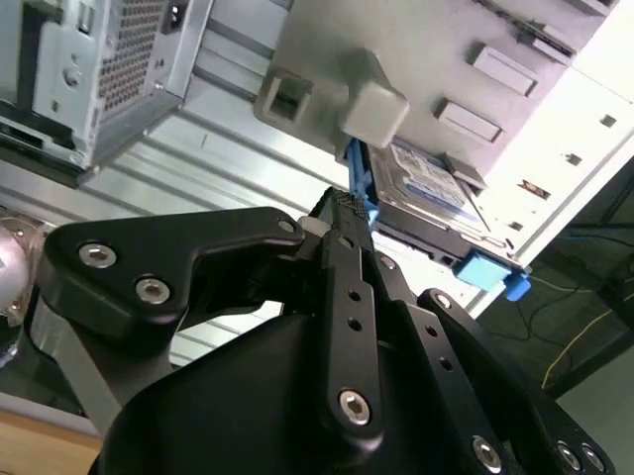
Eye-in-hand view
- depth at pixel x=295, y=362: 7.7 centimeters
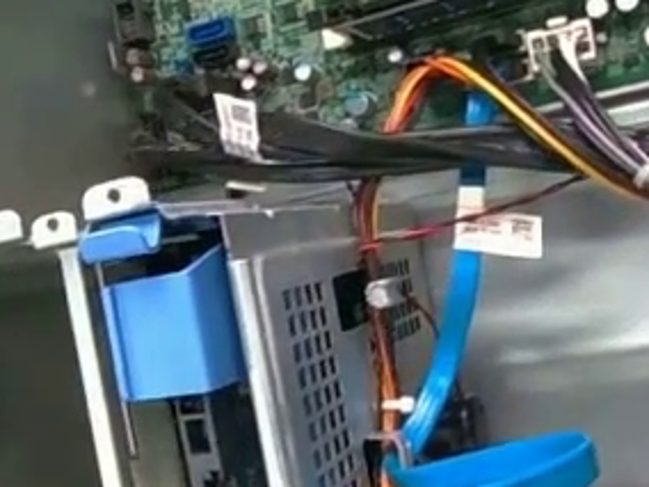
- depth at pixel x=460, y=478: 21.4 centimeters
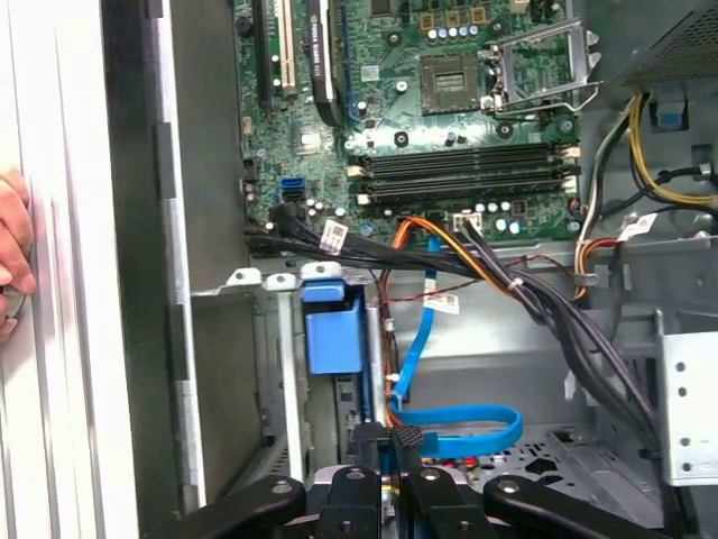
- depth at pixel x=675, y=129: 32.2 centimeters
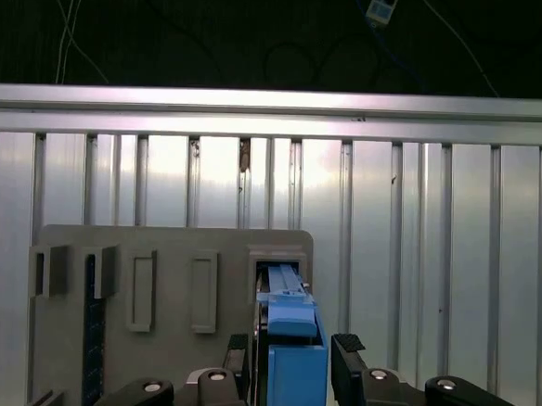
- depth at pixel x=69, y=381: 27.2 centimeters
